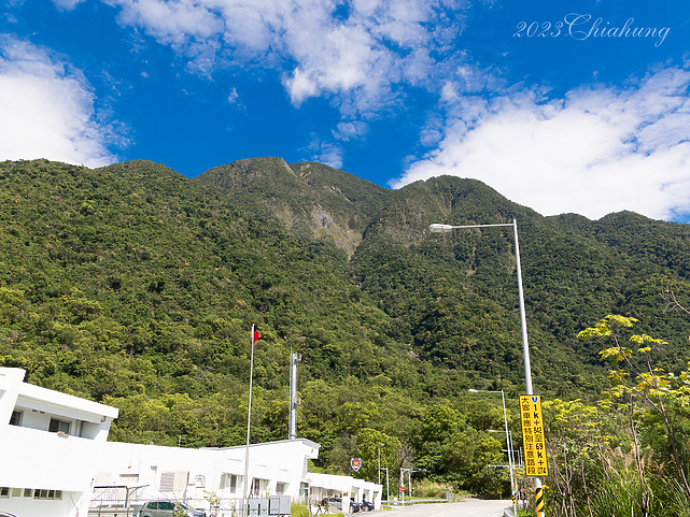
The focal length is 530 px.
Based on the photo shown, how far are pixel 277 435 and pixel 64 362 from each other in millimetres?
31266

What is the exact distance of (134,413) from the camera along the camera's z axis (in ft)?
216

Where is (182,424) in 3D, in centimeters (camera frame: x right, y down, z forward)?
(-2152, 2190, 6998)

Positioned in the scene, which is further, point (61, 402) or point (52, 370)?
point (52, 370)

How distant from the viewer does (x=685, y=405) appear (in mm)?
10057

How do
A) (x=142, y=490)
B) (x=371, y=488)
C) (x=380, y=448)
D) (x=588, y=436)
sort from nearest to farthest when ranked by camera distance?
(x=588, y=436), (x=142, y=490), (x=371, y=488), (x=380, y=448)

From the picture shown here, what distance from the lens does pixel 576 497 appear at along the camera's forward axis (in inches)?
659

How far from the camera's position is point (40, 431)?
21.4 m

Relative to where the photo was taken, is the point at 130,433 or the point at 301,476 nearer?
the point at 301,476

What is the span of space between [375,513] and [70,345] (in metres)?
54.4

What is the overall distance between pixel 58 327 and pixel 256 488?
178 ft

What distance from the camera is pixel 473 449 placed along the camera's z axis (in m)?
75.4

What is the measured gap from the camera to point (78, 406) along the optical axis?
79.0 feet

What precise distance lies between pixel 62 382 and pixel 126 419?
10.1 meters

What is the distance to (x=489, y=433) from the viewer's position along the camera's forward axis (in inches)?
3137

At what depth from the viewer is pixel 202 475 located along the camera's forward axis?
34.0m

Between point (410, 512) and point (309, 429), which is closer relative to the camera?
point (410, 512)

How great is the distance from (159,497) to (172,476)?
1321 mm

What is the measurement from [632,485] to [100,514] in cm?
2728

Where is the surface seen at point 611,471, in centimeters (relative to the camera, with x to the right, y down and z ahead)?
(523, 418, 1066)

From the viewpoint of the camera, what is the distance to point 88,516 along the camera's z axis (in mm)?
27954

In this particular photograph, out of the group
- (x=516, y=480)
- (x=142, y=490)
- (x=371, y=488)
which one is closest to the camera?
(x=142, y=490)

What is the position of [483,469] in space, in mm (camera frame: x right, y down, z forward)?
(19051, 29011, 74175)
